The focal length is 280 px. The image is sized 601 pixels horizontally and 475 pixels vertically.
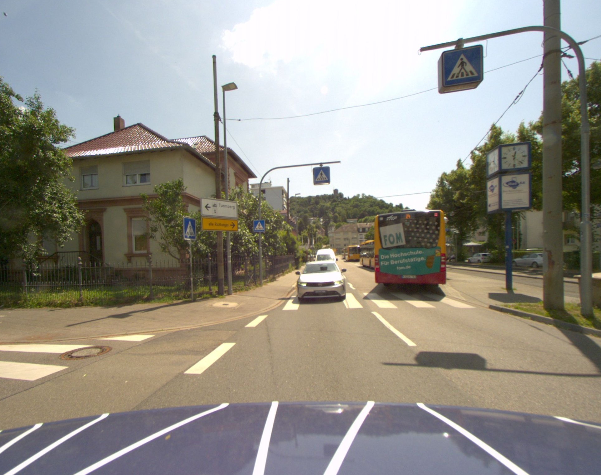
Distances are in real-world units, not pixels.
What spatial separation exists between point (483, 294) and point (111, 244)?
18.5 meters

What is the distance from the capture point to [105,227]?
49.6ft

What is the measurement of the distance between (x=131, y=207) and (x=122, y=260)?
302 centimetres

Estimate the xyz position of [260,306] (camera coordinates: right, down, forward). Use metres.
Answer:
(-1.51, 2.53, 10.13)

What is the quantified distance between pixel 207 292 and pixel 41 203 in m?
7.01

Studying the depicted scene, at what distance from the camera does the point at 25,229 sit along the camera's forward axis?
36.9 feet

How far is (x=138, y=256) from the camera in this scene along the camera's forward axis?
578 inches

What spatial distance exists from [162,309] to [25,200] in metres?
6.41

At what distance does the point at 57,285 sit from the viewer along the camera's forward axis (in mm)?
13673

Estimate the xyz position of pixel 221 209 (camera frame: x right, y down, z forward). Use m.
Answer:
(-3.15, -1.09, 10.98)

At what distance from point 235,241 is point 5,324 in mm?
9918

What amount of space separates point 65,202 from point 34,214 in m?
1.34

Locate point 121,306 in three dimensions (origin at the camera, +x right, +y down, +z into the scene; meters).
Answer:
(-6.18, 2.36, 9.04)

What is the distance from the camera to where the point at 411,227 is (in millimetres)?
10995

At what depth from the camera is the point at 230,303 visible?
33.2 ft

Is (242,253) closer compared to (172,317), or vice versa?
(172,317)

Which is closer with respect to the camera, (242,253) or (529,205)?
(529,205)

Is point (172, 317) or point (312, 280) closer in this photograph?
point (172, 317)

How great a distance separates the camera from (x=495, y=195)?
38.5 feet

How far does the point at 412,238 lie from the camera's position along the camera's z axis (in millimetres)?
10982

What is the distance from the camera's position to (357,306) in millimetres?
9301

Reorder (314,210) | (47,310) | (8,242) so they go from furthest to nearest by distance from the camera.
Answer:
(314,210)
(8,242)
(47,310)

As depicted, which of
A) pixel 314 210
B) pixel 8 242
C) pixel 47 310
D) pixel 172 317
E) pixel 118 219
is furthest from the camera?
pixel 314 210
